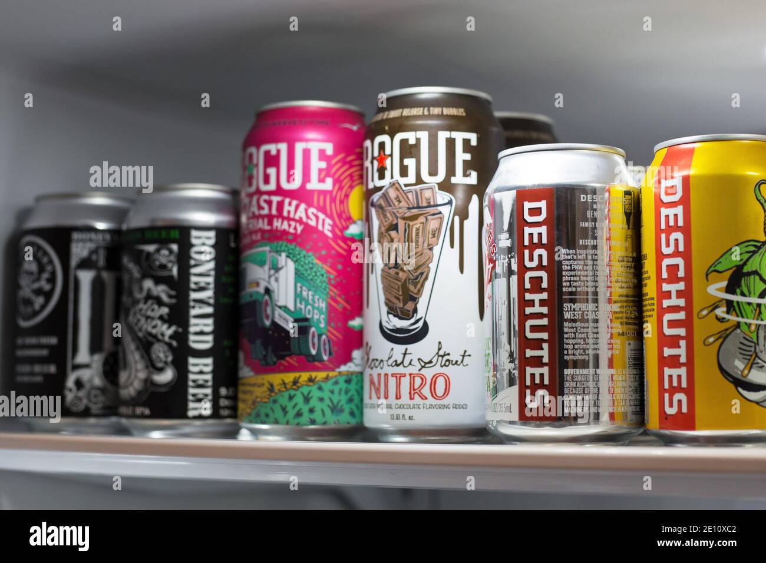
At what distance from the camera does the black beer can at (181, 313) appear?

Approximately 65.9 centimetres.

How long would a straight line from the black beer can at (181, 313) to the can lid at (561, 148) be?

Approximately 22.0 centimetres.

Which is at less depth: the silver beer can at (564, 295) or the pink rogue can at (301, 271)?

The silver beer can.

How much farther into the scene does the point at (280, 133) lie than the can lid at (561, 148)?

Approximately 9.4 centimetres.

